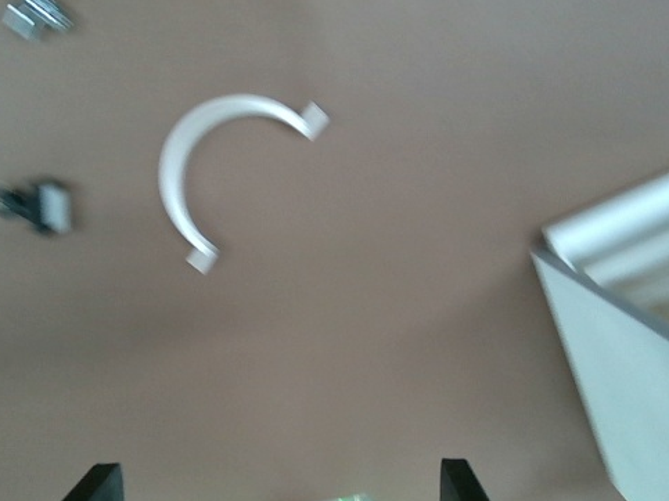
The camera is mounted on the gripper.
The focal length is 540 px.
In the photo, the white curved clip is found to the left of the gripper.
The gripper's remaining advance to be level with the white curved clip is thirty-six centimetres.
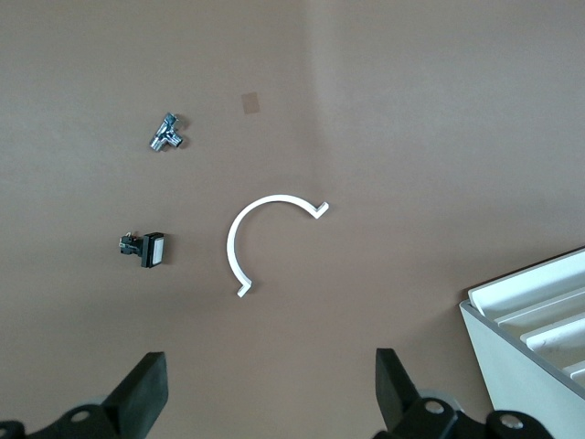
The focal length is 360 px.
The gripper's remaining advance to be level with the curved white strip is thirty-nine centimetres.
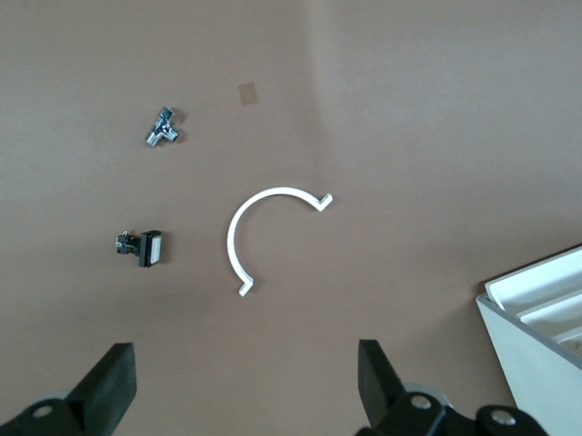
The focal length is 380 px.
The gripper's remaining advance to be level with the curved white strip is forty centimetres.
